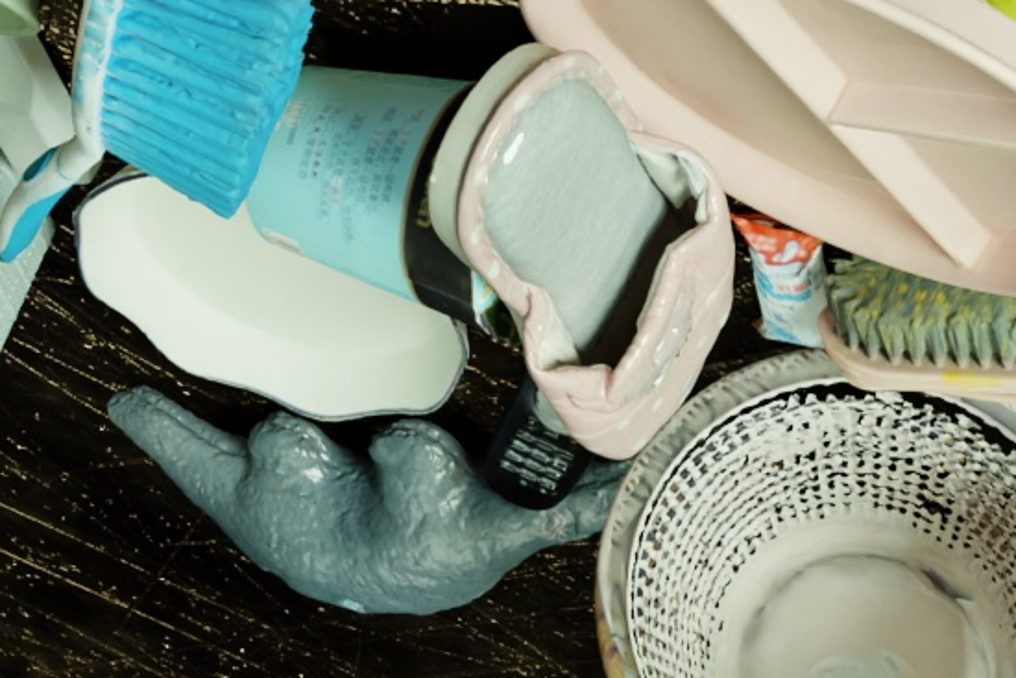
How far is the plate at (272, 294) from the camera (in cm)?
84.7
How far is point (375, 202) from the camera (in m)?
0.644
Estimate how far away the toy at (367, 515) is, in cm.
99.4
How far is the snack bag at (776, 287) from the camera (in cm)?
73.1
